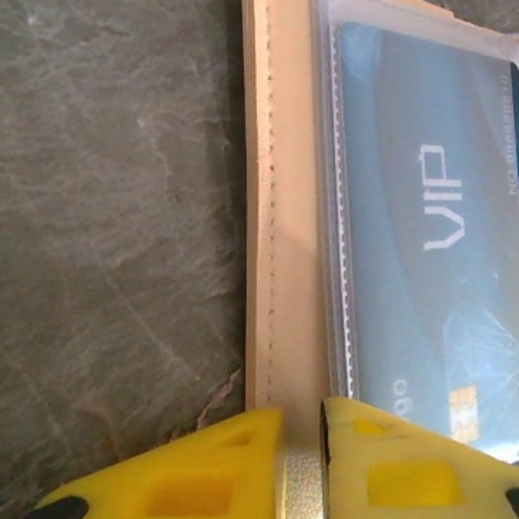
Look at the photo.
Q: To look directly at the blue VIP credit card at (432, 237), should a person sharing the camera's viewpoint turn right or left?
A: right
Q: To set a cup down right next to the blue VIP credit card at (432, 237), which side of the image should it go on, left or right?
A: right
